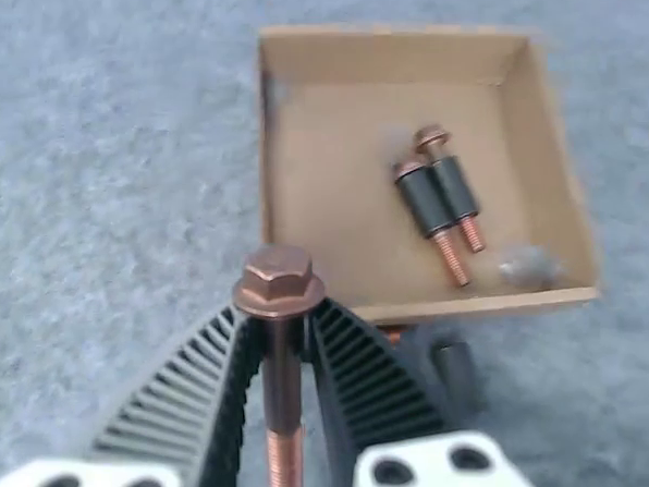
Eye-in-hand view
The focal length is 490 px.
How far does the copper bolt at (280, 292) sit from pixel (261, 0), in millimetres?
Just about 269 millimetres.
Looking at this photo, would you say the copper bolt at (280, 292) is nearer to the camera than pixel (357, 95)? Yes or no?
yes
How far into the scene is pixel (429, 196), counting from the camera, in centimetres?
Its depth is about 25.8 centimetres.
